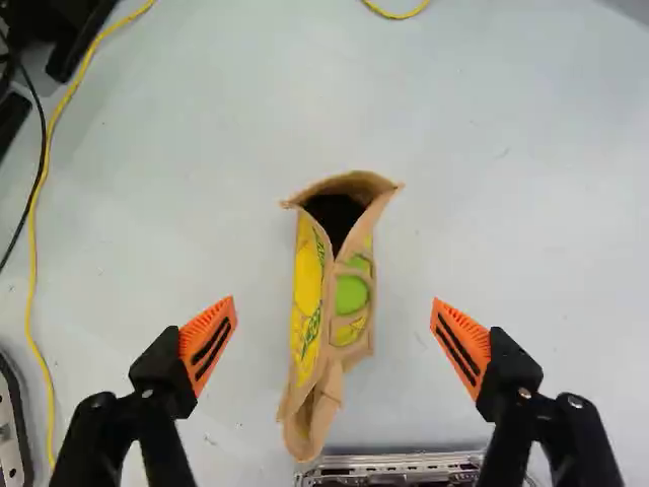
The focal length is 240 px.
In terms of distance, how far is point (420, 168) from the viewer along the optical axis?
689 mm

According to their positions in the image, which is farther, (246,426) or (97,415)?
(246,426)

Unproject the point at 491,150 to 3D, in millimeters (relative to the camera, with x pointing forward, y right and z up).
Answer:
(680, 443, 290)

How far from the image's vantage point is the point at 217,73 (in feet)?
2.407

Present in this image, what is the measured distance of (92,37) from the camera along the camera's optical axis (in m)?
0.758

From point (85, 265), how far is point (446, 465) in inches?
45.81

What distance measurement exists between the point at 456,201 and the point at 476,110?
10.60 inches

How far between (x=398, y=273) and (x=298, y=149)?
46.1 cm

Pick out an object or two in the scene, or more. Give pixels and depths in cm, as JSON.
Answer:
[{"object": "brown paper bag", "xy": [351, 294], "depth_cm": 54.8}]

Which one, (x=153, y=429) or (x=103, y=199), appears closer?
(x=153, y=429)

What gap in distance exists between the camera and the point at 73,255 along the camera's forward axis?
0.735 m

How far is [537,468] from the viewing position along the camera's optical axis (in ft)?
2.127

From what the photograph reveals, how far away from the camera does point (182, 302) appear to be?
714 mm

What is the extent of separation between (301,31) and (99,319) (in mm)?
1066

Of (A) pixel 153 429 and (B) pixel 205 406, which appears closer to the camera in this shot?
(A) pixel 153 429

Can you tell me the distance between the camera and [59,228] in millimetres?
742

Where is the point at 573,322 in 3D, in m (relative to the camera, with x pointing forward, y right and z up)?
(0.660, 0.665, -0.191)

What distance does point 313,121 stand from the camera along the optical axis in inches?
28.00
